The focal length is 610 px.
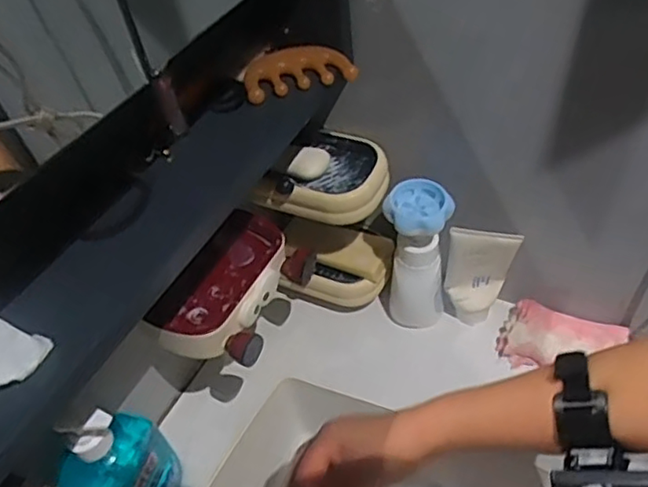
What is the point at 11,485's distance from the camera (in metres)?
0.411

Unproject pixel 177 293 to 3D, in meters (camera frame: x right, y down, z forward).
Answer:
(-0.132, 0.047, 0.593)

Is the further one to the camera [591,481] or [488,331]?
[488,331]

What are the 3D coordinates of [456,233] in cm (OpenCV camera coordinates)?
(14.1, -1.1, 62.3)

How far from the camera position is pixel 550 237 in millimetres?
664

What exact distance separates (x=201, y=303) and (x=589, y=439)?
0.357m

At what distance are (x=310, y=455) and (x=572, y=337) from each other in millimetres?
357

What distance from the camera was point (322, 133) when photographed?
0.682 metres

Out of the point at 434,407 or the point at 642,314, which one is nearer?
the point at 434,407

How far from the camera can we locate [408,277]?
682mm

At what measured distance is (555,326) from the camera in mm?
685

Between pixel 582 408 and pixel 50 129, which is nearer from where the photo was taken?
pixel 582 408

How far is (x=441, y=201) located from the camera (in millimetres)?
636

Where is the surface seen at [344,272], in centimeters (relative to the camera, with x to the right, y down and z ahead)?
(2.8, 3.5, 72.7)

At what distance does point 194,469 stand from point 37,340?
0.344 meters

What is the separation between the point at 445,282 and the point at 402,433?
0.273m

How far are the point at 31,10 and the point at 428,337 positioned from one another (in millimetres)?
615

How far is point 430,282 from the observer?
692 millimetres

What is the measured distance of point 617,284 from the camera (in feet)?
2.166

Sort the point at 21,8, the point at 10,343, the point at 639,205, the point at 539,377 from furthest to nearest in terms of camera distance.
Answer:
1. the point at 21,8
2. the point at 639,205
3. the point at 539,377
4. the point at 10,343

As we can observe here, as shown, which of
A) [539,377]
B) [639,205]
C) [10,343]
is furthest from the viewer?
[639,205]

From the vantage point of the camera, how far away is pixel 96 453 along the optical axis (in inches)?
20.76

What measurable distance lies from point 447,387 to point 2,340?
0.474 meters
